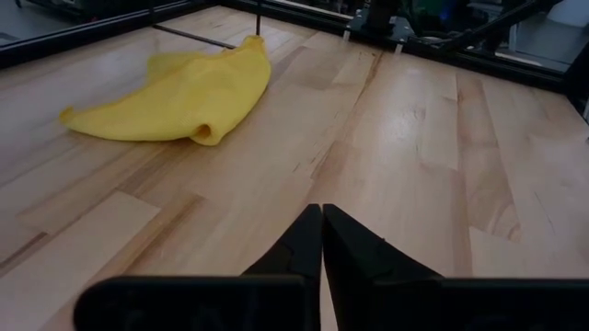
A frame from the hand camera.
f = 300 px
**What's the depth to the yellow cloth at column 175, row 97?**
29.3 centimetres

**Judging by depth only, is the surface at column 406, row 142 nearer to the viewer than the surface at column 408, row 267?**
no

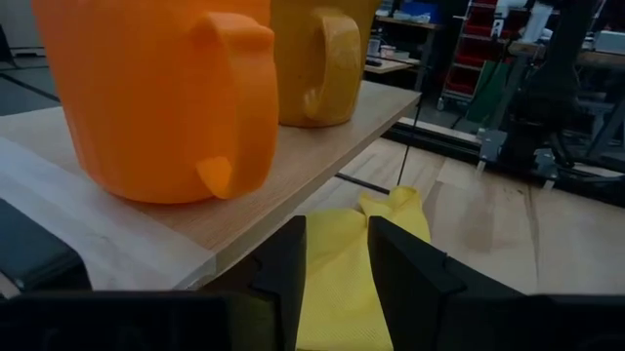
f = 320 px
**What's the depth to the orange mug at column 147, row 93?**
10.8 centimetres

**Judging by depth only, is the surface at column 435, row 187 nearer to the viewer than the surface at column 393, row 158?**
yes

